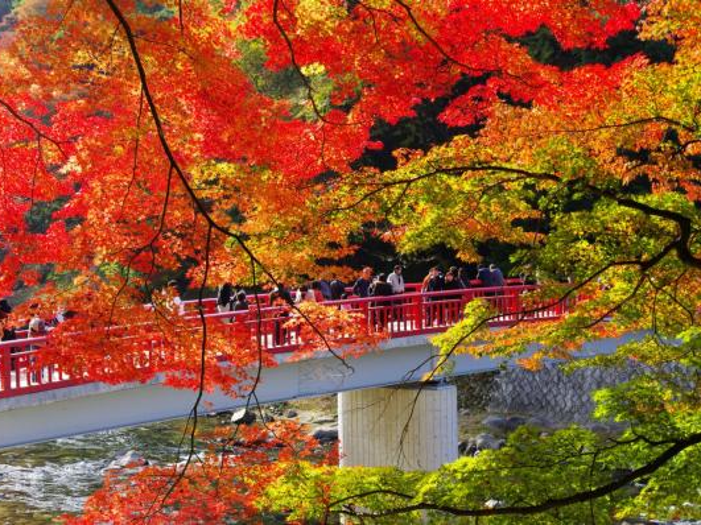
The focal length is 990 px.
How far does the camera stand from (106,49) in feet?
37.7

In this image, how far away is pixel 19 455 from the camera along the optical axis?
22.7m

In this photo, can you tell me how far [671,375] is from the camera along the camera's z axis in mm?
8735

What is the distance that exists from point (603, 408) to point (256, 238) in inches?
185

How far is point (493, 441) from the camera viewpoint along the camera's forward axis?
23596mm

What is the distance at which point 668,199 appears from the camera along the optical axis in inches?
322

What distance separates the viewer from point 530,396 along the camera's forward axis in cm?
2687

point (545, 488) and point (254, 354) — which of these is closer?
point (545, 488)

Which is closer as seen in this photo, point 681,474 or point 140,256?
point 681,474

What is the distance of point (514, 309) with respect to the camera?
18.6 metres

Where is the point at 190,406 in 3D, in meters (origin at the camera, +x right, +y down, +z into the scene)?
(-2.35, 2.13, 14.60)

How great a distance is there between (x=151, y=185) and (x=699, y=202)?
16.4 meters

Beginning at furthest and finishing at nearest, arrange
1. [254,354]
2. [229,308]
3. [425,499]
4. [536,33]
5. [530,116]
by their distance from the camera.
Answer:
1. [536,33]
2. [229,308]
3. [254,354]
4. [530,116]
5. [425,499]

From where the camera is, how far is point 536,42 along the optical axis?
28.4m

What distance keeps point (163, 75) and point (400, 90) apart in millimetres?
5300

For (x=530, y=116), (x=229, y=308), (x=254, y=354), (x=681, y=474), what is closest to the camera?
(x=681, y=474)

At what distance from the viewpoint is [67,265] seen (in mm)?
12957

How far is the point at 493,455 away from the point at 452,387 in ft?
28.6

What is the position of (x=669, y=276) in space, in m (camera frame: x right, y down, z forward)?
(2.68, 0.12, 8.38)

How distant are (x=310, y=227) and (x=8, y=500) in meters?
11.1

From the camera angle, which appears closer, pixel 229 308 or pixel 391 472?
pixel 391 472

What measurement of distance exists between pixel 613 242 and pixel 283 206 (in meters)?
4.55

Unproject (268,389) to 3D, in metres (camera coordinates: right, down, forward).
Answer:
(-1.31, 2.04, 15.89)
